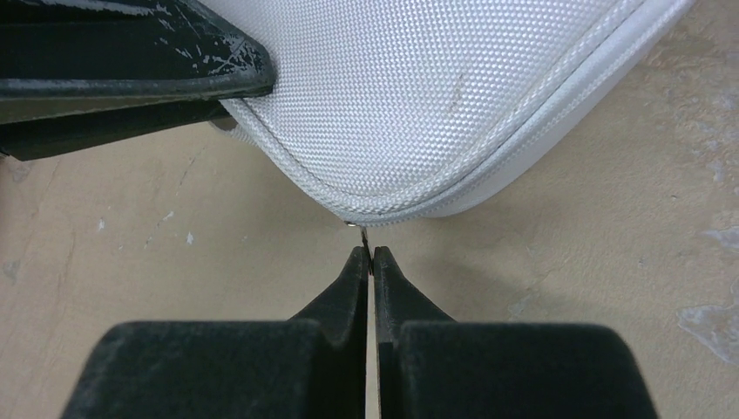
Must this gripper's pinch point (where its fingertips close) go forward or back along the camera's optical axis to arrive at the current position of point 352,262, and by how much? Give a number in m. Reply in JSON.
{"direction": "back", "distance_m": 0.026}

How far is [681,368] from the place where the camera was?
0.518 feet

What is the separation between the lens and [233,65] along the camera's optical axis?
112 mm

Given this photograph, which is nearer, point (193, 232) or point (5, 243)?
point (193, 232)

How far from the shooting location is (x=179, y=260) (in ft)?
0.75

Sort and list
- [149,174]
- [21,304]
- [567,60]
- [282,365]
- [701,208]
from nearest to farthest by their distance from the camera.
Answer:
[282,365] < [567,60] < [701,208] < [149,174] < [21,304]

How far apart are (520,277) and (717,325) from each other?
0.08 metres

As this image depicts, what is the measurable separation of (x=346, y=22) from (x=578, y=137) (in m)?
0.12

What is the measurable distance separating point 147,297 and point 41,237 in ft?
0.33

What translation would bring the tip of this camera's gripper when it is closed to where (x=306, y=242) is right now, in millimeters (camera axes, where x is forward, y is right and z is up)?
(57, -37, 1)

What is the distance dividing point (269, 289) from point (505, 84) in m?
0.17

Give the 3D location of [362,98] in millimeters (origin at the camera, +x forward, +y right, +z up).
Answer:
(105, -4, 33)

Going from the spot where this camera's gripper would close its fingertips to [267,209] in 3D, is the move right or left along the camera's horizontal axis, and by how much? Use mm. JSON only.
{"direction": "left", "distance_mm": 61}

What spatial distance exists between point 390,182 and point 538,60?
0.154 feet

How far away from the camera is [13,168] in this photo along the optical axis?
27.1 centimetres

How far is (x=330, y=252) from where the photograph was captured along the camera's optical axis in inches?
7.99

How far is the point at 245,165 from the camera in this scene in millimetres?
221

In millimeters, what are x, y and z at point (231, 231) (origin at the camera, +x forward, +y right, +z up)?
(220, -85, -9)

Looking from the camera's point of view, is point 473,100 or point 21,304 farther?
point 21,304

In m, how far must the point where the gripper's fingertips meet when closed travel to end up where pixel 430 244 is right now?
0.05

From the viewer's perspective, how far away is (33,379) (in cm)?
25.1

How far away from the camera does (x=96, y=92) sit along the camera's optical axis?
91 mm

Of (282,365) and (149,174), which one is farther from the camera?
(149,174)

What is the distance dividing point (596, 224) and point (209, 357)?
0.18 metres

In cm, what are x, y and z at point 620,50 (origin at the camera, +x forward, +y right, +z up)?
(8.9, 5.8, 4.0)

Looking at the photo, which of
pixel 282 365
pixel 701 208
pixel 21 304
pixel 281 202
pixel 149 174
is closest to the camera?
pixel 282 365

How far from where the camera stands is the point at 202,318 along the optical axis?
22.0 cm
